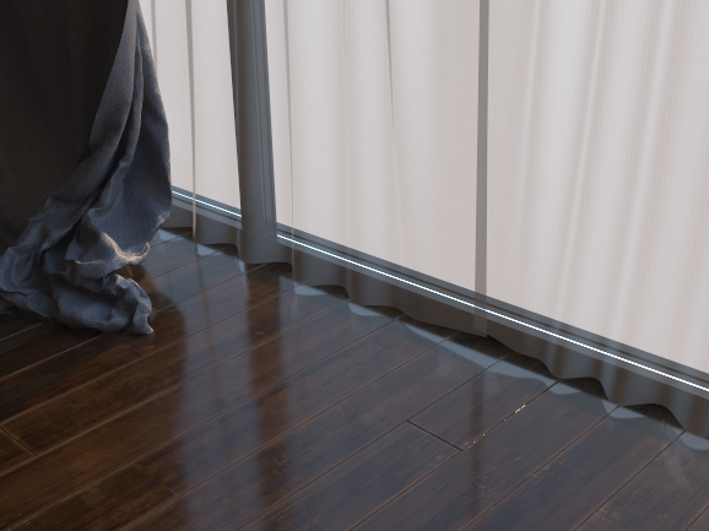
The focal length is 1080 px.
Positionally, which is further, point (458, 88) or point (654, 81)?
point (458, 88)

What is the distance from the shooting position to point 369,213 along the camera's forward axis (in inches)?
86.9

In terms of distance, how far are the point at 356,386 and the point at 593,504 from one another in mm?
522

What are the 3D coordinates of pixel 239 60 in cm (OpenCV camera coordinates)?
(-24, -43, 227)

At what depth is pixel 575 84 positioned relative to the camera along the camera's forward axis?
5.89ft

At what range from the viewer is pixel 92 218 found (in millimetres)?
2393

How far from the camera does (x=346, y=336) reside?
7.27 feet

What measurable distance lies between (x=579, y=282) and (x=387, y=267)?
0.48 meters

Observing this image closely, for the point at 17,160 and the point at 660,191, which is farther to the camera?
the point at 17,160

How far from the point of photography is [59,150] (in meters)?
2.60

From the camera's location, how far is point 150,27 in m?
2.48

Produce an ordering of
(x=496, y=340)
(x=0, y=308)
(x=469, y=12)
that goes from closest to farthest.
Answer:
1. (x=469, y=12)
2. (x=496, y=340)
3. (x=0, y=308)

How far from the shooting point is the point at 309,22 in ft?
6.92

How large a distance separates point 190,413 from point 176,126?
795 millimetres

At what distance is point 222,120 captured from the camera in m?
2.42

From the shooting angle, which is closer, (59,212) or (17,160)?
(59,212)

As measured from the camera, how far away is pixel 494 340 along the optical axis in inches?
86.0

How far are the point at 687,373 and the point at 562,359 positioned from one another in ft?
0.81

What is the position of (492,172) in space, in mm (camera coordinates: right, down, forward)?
(254, -172, 1971)

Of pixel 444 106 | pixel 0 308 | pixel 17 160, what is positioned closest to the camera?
pixel 444 106

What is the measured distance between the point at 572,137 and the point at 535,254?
0.77 ft

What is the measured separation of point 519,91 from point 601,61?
205mm

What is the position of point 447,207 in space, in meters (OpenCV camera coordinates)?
(0.18, -0.11, 2.08)
